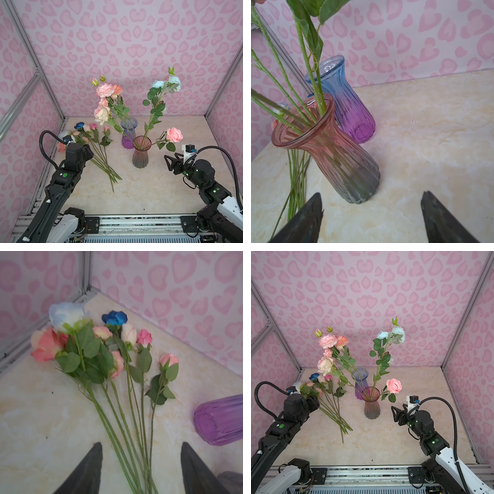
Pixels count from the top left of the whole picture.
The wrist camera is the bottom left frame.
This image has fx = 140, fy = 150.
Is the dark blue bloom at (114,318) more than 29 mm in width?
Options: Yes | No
Yes
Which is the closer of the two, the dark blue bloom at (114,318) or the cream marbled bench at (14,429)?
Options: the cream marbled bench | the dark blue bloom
the cream marbled bench
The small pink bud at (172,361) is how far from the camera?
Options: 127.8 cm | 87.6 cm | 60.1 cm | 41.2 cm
41.2 cm
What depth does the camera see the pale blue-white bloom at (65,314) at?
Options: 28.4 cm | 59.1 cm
28.4 cm
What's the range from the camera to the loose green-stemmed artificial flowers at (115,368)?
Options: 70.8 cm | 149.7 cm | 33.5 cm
33.5 cm
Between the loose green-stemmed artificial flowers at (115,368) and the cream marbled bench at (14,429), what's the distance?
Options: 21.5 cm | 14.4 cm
21.5 cm
